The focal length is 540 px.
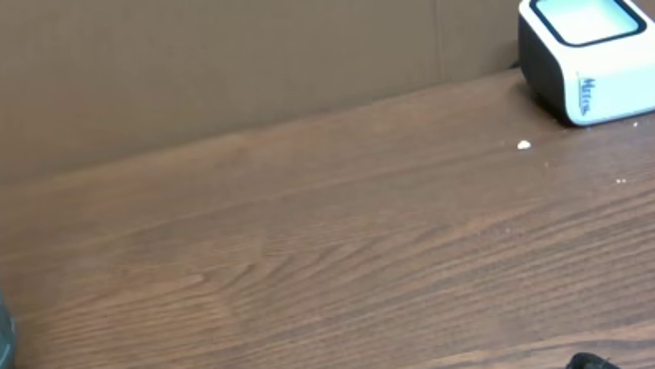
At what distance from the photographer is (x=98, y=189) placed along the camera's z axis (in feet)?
1.850

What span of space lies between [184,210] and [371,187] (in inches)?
6.81

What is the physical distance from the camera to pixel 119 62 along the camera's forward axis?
581mm

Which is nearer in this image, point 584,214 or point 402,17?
point 584,214

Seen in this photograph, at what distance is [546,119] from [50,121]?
53.2 cm

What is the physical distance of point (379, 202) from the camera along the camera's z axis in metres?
0.445

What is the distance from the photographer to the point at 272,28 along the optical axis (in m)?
0.584

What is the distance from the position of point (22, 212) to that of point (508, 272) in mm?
489

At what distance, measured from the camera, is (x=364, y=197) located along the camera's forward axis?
45.3cm

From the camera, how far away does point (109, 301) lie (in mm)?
391

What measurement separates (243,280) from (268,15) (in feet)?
1.034

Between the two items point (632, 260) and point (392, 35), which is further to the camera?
point (392, 35)

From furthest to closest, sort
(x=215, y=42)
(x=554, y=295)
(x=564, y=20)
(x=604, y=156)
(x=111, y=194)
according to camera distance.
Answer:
(x=215, y=42)
(x=111, y=194)
(x=564, y=20)
(x=604, y=156)
(x=554, y=295)

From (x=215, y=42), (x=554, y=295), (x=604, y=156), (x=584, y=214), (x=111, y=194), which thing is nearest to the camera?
(x=554, y=295)

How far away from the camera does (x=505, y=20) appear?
60.7 cm

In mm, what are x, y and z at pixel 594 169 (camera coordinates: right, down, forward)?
(200, -11, 430)

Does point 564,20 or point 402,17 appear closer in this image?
point 564,20

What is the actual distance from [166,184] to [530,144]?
34.5 centimetres

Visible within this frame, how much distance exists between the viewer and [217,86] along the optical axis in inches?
23.86

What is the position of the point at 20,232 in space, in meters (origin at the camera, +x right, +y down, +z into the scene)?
(-0.311, 0.048, 0.511)

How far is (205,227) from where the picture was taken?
45.8 centimetres

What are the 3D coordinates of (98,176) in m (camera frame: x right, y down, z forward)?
(-0.265, -0.010, 0.594)

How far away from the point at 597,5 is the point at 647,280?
0.287 metres
